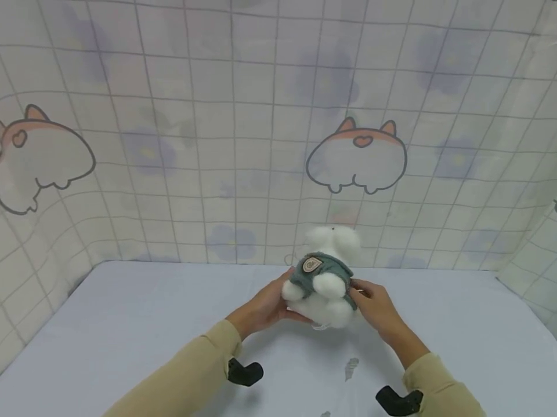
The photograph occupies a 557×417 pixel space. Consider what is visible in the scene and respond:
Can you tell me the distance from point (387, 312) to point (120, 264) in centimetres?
63.0

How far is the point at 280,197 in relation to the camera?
630 millimetres

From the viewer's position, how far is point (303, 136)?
54.9 centimetres

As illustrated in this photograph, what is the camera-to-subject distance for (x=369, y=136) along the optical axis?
0.539 meters

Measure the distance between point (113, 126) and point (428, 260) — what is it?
2.479 ft

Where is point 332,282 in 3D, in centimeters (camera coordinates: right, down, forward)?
(8.3, 12.5, 43.2)

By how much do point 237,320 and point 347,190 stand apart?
35.1cm

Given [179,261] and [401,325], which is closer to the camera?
[401,325]

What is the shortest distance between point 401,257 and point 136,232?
2.109 feet

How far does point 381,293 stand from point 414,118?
1.175ft

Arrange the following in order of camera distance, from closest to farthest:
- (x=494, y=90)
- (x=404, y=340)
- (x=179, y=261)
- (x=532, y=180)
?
(x=404, y=340) → (x=494, y=90) → (x=532, y=180) → (x=179, y=261)

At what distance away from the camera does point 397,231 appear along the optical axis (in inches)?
26.16

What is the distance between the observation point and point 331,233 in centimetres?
52.4

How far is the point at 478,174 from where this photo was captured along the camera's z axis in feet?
1.831

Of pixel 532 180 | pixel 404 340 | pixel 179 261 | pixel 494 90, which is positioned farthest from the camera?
pixel 179 261

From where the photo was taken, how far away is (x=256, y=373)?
1.407 ft

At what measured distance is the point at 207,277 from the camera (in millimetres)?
706

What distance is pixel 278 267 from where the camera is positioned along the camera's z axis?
727mm

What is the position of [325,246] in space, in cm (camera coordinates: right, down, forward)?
(8.8, 7.8, 52.5)

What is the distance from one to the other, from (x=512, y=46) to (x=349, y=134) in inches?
11.92

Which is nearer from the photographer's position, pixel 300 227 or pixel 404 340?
pixel 404 340

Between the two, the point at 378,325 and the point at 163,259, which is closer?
the point at 378,325

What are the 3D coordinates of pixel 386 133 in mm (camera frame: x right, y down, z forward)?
(207, -160, 533)
